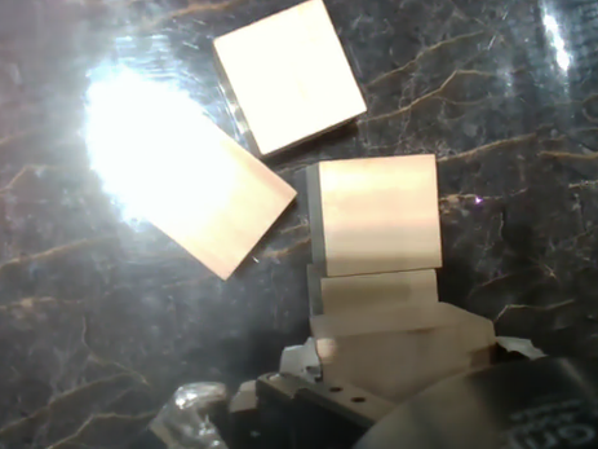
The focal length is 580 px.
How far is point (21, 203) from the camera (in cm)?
33.2
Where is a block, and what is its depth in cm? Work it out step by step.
Location: (289, 79)
Endpoints: (265, 18), (313, 135)
Apparent size = sqrt((313 - 265)^2 + (135 - 18)^2) = 126 px
Real size ≈ 6.2 cm
Distance = focal length * real size / apparent size = 580 * 6.2 / 126 = 28.5 cm
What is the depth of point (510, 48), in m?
0.36
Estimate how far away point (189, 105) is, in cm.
34.0
